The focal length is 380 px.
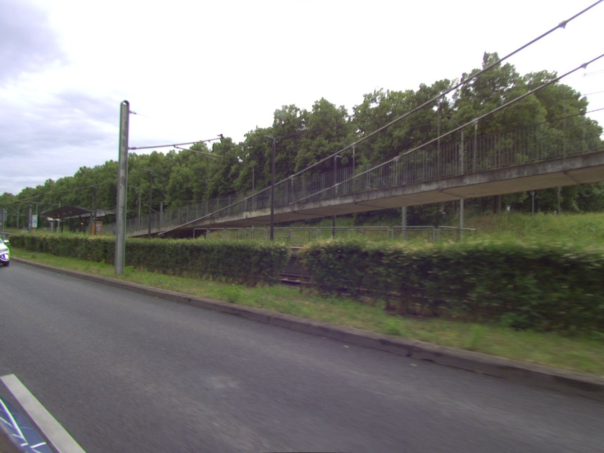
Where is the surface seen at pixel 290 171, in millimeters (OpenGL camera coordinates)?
(-1626, 7390, -51997)

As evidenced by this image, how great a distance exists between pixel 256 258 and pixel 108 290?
4.17 metres

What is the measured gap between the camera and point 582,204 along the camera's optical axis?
1845 inches

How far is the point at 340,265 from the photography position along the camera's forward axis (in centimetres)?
778

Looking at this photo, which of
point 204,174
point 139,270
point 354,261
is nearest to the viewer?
point 354,261

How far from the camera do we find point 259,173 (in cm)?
5776

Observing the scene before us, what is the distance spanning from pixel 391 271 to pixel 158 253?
9397 millimetres

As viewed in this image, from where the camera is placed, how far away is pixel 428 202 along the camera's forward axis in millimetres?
16122

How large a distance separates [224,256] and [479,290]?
6.71 metres

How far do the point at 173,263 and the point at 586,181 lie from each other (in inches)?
551

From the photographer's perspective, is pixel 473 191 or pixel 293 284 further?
pixel 473 191

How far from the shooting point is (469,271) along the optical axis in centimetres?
594

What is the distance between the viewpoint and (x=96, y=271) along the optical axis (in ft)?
50.0

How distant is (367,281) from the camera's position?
771 centimetres

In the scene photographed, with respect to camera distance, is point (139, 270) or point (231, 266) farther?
point (139, 270)

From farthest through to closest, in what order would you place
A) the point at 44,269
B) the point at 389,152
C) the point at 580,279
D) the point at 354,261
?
1. the point at 389,152
2. the point at 44,269
3. the point at 354,261
4. the point at 580,279

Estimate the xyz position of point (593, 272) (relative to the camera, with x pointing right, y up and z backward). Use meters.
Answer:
(3.86, -0.59, -4.94)

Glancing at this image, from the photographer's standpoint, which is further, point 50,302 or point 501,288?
point 50,302

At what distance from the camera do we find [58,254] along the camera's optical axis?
2253 cm

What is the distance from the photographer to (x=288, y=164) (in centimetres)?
5265

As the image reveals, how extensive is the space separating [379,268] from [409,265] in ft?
2.92

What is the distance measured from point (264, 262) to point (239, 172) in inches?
2290

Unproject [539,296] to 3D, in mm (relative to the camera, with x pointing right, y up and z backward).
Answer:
(3386, -971, -5339)
